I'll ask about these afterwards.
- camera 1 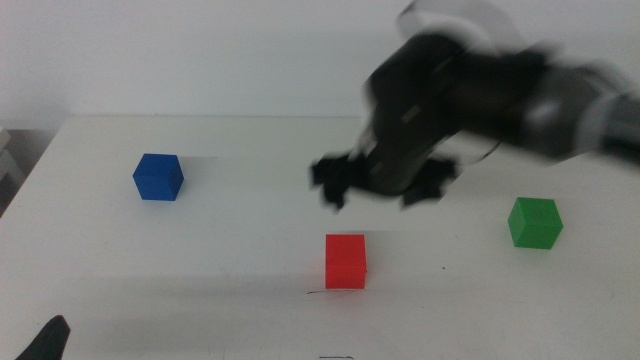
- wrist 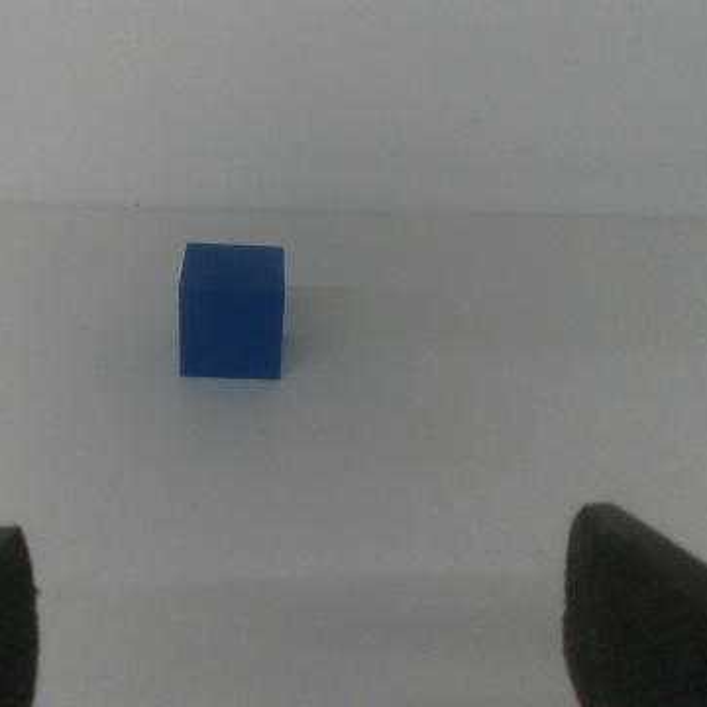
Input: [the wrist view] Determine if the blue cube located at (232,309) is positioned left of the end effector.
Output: Yes
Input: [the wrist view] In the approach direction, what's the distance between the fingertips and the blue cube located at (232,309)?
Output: 12 inches
